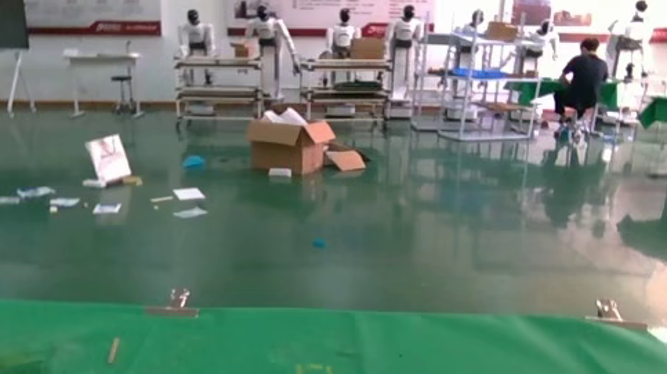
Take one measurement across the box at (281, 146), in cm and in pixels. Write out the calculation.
Physical size ≈ 56.7 cm
Endpoints: (252, 145), (324, 148)
Size in the image = √((324 - 252)² + (148 - 145)²) = 72 px
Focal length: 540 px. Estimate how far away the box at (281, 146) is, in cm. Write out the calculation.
Distance = focal length · physical size / size in the image = 540 · 56.7 / 72 = 425.2 cm
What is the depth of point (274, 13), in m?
5.259
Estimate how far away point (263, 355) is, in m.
0.631
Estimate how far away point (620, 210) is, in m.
3.717
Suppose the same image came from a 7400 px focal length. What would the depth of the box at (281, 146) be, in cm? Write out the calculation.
Distance = focal length · physical size / size in the image = 7400 · 56.7 / 72 = 5827.5 cm
